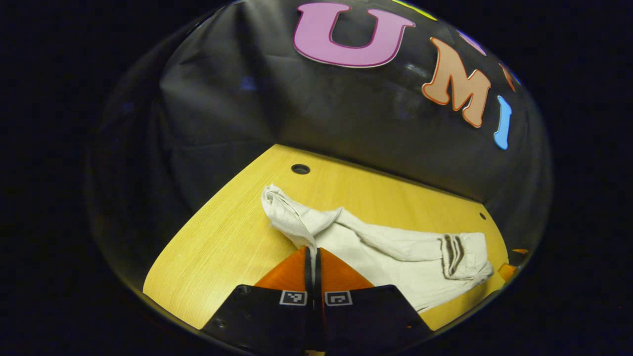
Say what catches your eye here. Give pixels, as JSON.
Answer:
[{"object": "cloth", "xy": [296, 222]}]

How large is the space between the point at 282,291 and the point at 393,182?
1.707ft

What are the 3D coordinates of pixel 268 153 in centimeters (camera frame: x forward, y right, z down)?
(49.1, -15.5, -10.2)

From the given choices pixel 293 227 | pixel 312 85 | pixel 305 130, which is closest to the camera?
pixel 293 227

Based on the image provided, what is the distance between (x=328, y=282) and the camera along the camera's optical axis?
8.5 cm

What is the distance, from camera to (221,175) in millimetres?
541

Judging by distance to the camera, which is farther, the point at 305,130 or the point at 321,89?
the point at 305,130

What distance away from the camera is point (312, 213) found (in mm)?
242

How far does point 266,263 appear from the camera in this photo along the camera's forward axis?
0.622 ft

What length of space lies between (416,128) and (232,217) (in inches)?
20.54

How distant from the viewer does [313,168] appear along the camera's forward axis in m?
0.474

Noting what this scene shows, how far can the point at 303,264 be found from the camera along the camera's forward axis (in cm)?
10.9

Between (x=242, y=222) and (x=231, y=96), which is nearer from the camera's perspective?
(x=242, y=222)

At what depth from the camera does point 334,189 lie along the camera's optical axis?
401 millimetres

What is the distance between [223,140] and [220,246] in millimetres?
403

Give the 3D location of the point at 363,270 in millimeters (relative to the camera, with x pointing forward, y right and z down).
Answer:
(193, 71, 152)

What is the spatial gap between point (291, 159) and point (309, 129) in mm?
122

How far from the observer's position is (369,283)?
0.081 m
